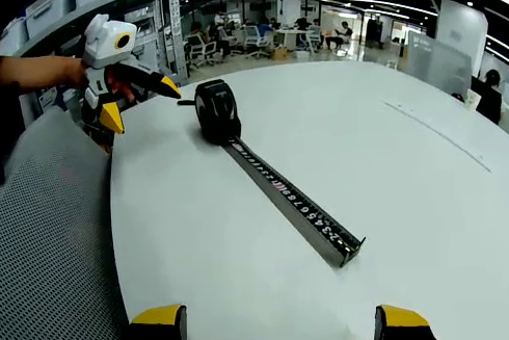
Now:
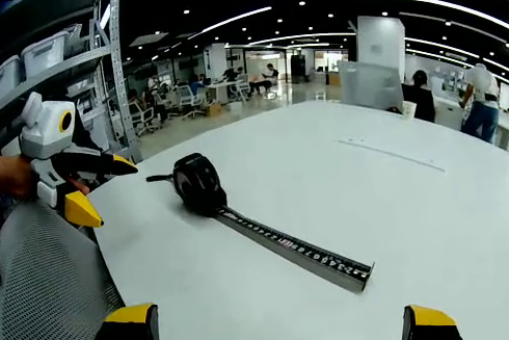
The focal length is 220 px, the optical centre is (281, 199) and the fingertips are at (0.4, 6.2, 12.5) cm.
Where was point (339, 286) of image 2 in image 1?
[317, 251]
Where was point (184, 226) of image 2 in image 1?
[193, 149]
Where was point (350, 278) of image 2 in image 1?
[332, 246]
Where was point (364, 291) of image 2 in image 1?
[343, 267]
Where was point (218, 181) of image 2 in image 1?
[235, 110]
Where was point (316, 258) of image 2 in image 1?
[303, 211]
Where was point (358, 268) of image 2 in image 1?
[345, 239]
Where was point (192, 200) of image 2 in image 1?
[207, 125]
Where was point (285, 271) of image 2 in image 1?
[269, 217]
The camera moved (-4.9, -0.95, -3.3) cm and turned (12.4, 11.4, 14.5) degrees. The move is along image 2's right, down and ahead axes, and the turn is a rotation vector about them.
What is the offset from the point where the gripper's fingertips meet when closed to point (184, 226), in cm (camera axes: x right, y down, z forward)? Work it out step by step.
Match in image 1: (193, 149)
Lens distortion: small
Corrected for the turn = (193, 149) rotated by (-12.4, -11.4, -14.5) degrees = (134, 226)
Shift in x = 134 − 184 = -50 px
Pixels from centre = 134 − 281 = -147 px
Depth = (focal length × move right − pixels from centre × move ahead) ÷ shift = (220 × (-4.9) − (-147) × (-3.3)) ÷ (-50) = (-1078 − 485.1) ÷ (-50) = -1563.1 ÷ (-50) = 31.3 cm
Right of the camera ≈ -14.9 cm
Down from the camera ≈ 4.1 cm
Offset = (right, down, depth) − fingertips = (-14.9, 4.1, 31.3) − (0.4, 6.2, 12.5) = (-15.3, -2.1, 18.8) cm
Between the fingers? no
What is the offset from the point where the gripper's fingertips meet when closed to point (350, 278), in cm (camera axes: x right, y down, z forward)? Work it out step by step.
Match in image 1: (332, 246)
Lens distortion: too large to triangulate
Estimated depth ≈ 20.4 cm
Right of the camera ≈ 6.9 cm
Down from the camera ≈ 7.9 cm
Offset = (right, down, depth) − fingertips = (6.9, 7.9, 20.4) − (0.4, 6.2, 12.5) = (6.5, 1.7, 7.9) cm
Between the fingers? no
